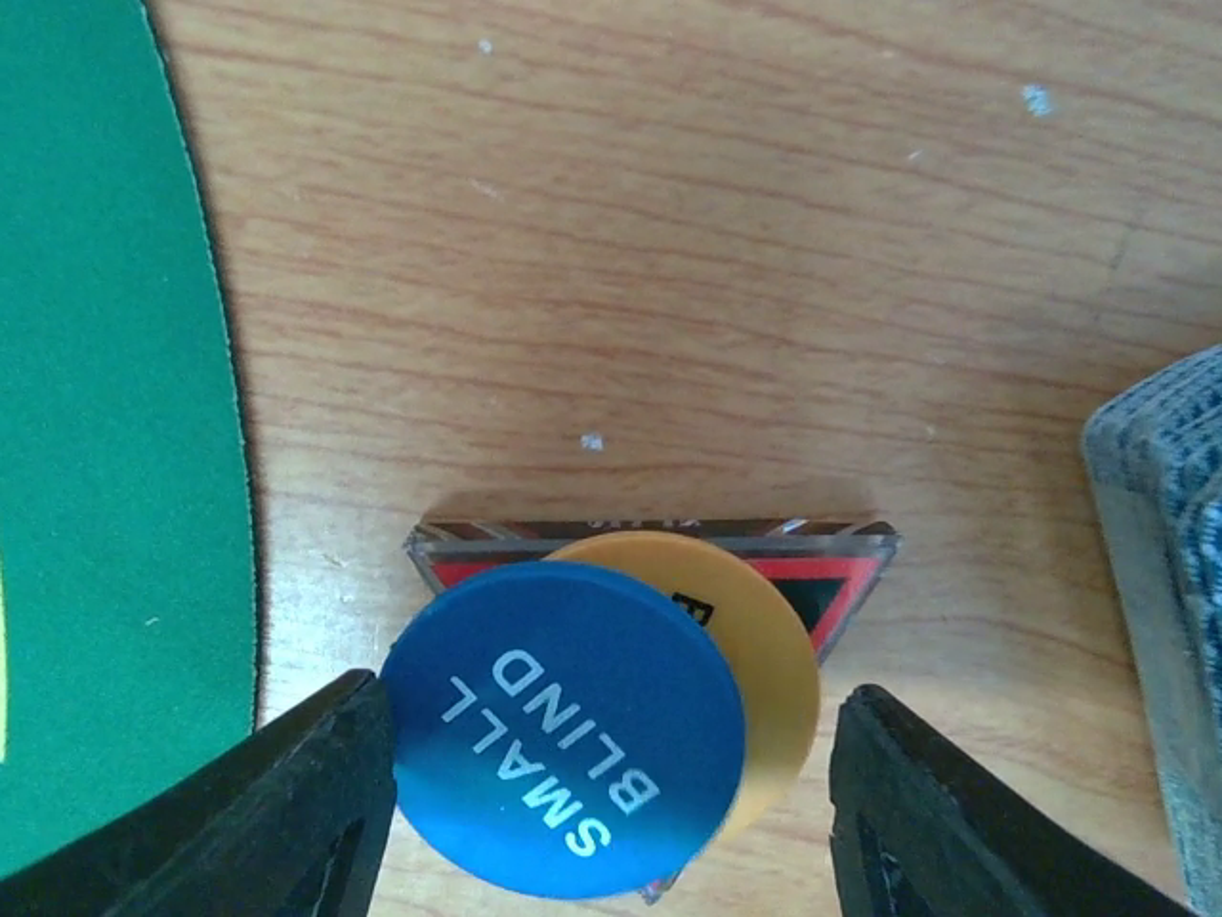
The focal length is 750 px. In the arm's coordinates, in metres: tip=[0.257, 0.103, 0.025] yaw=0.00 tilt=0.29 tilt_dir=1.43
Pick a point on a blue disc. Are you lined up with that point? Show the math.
Blue disc: at (569, 734)
Spot straight below the gripper: (621, 709)
Error right in the picture ~ -0.006 m
Error up in the picture ~ -0.001 m
Picture right, in the arm's axes = (cos(yaw), sin(yaw)) = (cos(0.00), sin(0.00)) = (1.000, 0.000)
Picture up, in the arm's axes = (-sin(yaw), cos(yaw)) = (0.000, 1.000)
Move = error right * picture right + error up * picture up = -0.006 * (1.000, 0.000) + (-0.001) * (0.000, 1.000) = (-0.006, -0.001) m
Goal = tip + move = (0.257, 0.103) + (-0.006, -0.001) = (0.251, 0.102) m
Distance to move = sqrt((-0.006)**2 + (-0.001)**2) = 0.006 m
Lined up (within 0.02 m)? 0.006 < 0.02, so yes
